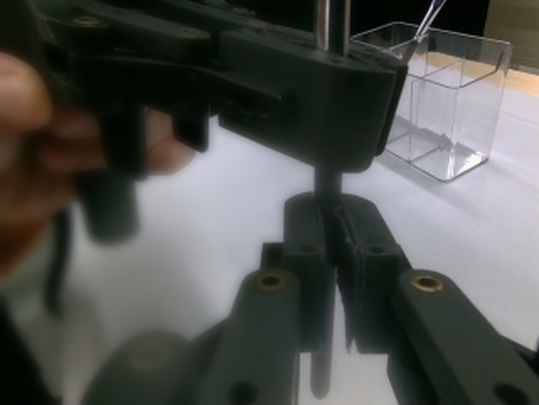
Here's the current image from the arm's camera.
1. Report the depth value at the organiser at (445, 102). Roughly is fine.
approximately 26 cm
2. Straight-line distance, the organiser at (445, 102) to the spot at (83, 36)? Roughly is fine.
approximately 26 cm
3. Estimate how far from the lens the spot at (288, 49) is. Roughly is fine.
approximately 7 cm
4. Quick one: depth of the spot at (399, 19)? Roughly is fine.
approximately 103 cm
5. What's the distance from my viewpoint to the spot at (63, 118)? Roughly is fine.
approximately 11 cm
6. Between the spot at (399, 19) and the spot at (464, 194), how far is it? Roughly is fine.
approximately 94 cm
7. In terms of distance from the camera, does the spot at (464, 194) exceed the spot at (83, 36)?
yes
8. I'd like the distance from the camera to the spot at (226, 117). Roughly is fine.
approximately 8 cm
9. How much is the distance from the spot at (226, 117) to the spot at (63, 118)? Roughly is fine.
approximately 5 cm
